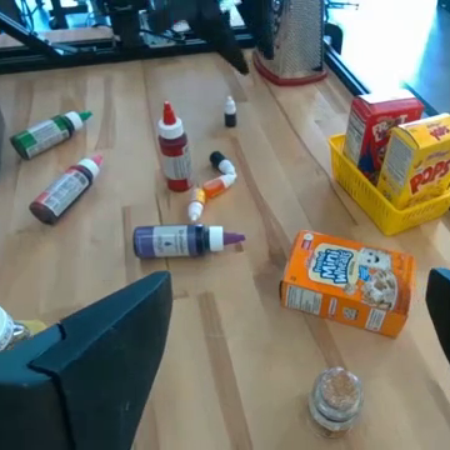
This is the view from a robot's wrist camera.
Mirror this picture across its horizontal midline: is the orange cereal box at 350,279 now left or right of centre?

right

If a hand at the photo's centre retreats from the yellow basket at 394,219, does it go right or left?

left

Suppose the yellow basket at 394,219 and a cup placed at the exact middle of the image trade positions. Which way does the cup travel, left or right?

right

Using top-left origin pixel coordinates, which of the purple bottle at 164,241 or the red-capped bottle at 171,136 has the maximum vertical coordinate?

the purple bottle

